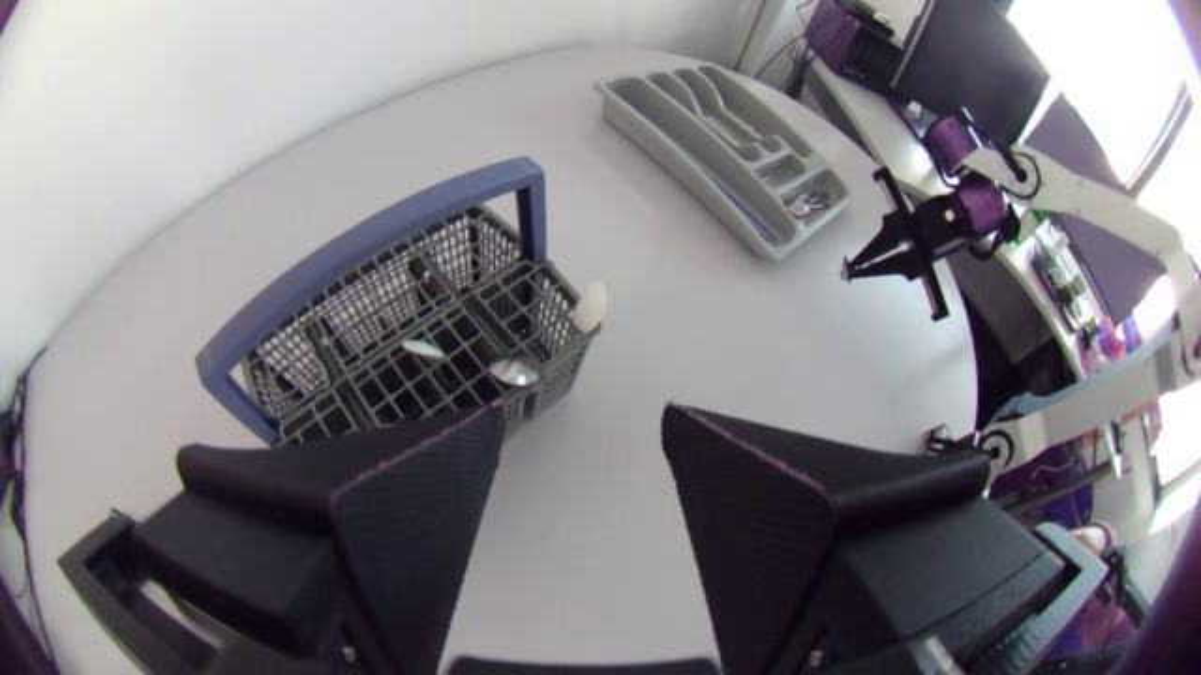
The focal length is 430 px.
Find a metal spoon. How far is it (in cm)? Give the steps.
Pixel: (511, 368)
Opposite edges: (490, 372), (539, 372)
Span in pixels = 539 − 490 = 49 px
Real span ≈ 2.9 cm
Depth = focal length × real span ÷ span in pixels = 430 × 2.9 ÷ 49 = 25.4 cm
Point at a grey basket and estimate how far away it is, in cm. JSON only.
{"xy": [456, 289], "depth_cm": 27.8}
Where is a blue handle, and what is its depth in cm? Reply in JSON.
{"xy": [443, 199], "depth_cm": 18.9}
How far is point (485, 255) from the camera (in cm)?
30.1
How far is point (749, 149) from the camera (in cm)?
56.5
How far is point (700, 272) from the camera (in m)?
0.471
